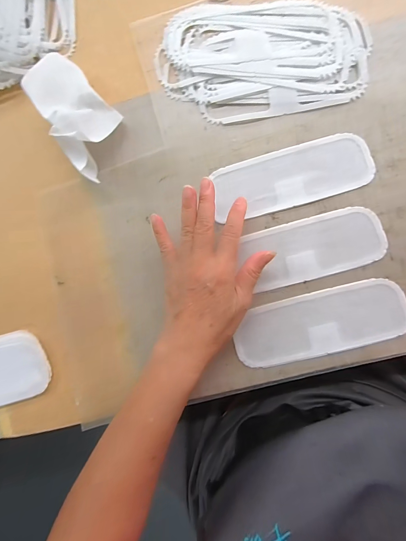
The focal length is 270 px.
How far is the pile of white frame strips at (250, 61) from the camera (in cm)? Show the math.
Endpoints: (154, 61), (371, 50)
Actual size ~ 25.6 cm
Size in the image = sqrt((371 - 154)**2 + (61 - 50)**2) = 217 px
Distance from the camera = focal length * actual size / size in the image = 270 * 25.6 / 217 = 31.9 cm
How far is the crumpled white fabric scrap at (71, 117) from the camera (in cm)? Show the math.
Endpoints: (20, 82), (97, 170)
Actual size ~ 13.5 cm
Size in the image = sqrt((97 - 20)**2 + (170 - 82)**2) = 117 px
Distance from the camera = focal length * actual size / size in the image = 270 * 13.5 / 117 = 31.2 cm
